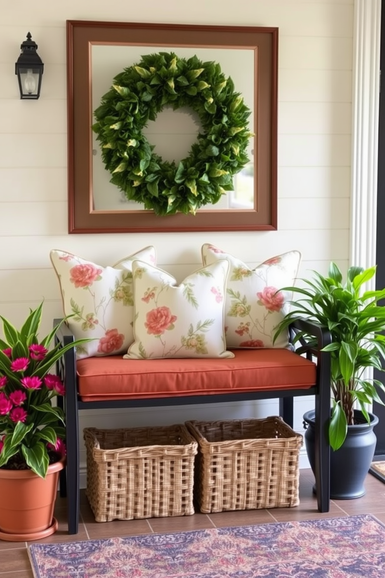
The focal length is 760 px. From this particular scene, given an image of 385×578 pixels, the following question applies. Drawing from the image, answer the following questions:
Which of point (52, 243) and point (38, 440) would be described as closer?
point (38, 440)

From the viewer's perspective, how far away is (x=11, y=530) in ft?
9.90

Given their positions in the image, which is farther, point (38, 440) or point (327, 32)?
point (327, 32)

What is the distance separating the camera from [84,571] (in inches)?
107

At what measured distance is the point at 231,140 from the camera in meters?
3.57

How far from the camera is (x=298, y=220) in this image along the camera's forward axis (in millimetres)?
3828

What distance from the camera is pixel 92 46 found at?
11.5 ft

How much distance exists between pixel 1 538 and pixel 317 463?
4.36ft

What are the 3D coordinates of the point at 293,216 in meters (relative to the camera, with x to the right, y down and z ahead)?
(0.51, -0.36, 3.82)

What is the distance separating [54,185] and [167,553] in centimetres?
172

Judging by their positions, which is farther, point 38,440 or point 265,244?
point 265,244

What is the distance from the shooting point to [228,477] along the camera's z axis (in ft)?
10.6

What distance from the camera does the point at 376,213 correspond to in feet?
12.9

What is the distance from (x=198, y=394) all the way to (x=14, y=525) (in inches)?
34.9

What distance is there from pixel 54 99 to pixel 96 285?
2.94 ft

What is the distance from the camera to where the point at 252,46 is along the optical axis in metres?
3.66

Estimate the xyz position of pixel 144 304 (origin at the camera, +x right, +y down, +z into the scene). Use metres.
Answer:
(-0.21, 0.07, 3.30)

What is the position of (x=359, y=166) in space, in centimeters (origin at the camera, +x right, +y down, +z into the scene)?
(84, -61, 383)

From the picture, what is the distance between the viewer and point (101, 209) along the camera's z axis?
11.8ft

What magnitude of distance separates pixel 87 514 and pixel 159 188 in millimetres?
1489

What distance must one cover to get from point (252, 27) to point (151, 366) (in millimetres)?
1706
